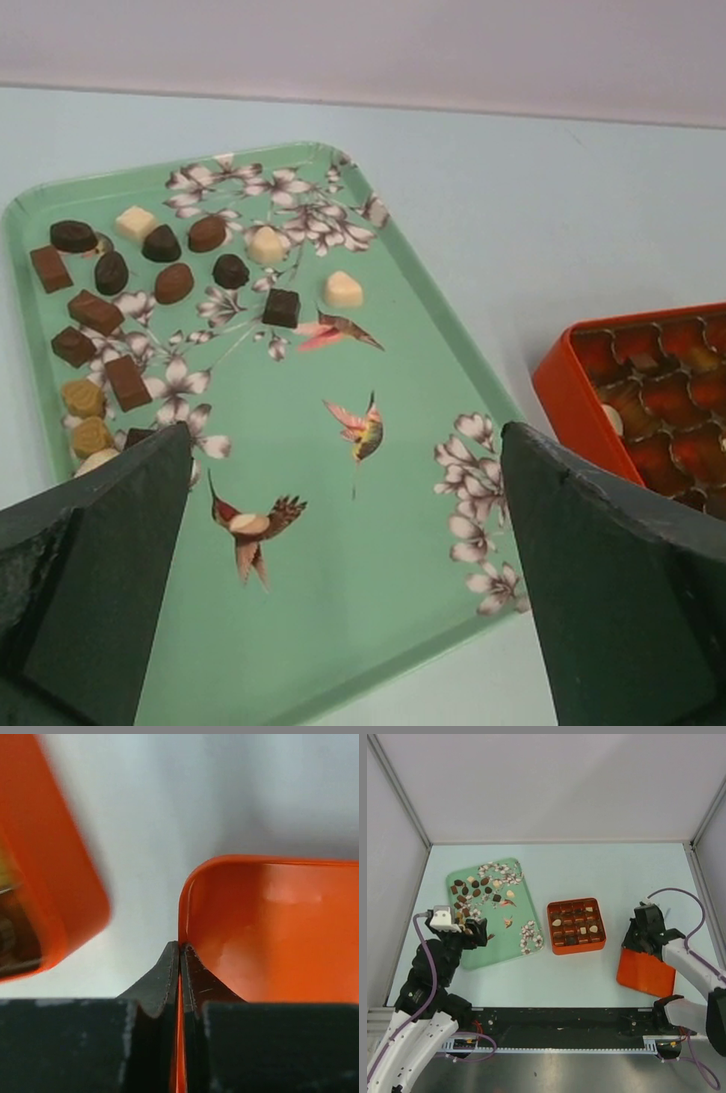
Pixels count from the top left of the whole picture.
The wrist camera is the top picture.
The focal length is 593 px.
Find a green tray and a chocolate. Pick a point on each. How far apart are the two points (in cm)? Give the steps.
Green tray: pixel (392, 379), depth ≈ 44.5 cm
Chocolate: pixel (174, 281), depth ≈ 45.2 cm
Difference across the image ≈ 18.2 cm
Depth difference = 45.2 − 44.5 = 0.7 cm
Distance = √(difference across the image² + depth difference²) = √(18.2² + 0.7²) = 18.2 cm
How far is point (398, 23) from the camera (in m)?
0.589
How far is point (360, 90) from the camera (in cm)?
64.5
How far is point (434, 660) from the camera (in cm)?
34.1
